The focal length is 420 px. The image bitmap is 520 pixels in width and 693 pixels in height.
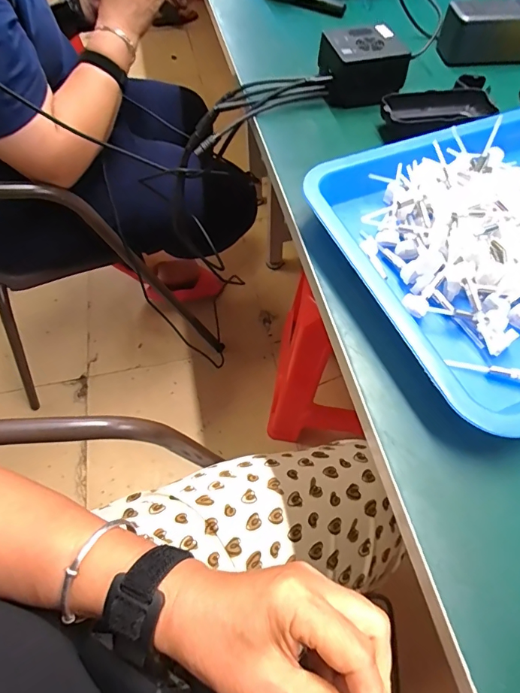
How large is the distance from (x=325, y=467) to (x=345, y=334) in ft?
0.818

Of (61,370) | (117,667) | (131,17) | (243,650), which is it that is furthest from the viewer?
(61,370)

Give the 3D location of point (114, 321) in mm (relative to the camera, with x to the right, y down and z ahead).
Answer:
(-444, -77, 1278)

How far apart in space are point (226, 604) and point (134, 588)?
5.6cm

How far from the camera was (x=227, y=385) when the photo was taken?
45.05 inches

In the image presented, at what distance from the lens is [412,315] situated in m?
0.304

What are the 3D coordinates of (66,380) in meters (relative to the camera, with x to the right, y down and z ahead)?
(-0.534, 0.094, 1.154)

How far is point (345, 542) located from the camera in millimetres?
455

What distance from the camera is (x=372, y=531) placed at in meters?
0.477

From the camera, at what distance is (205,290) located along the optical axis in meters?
1.197

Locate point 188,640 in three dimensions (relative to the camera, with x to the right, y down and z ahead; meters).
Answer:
(-0.038, 0.156, 0.222)

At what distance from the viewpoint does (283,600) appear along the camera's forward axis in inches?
8.41

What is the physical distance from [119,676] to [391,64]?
569mm

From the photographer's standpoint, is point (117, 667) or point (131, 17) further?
point (131, 17)

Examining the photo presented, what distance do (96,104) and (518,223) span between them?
58.8cm

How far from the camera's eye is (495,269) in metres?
0.303

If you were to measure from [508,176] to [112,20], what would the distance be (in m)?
0.628

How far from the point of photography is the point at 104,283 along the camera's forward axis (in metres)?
1.244

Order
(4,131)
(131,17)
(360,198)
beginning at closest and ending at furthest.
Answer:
(360,198), (4,131), (131,17)

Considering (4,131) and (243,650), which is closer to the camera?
(243,650)

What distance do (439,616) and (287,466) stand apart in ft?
0.929

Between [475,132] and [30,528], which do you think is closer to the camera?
[30,528]

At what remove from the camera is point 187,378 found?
1.141m
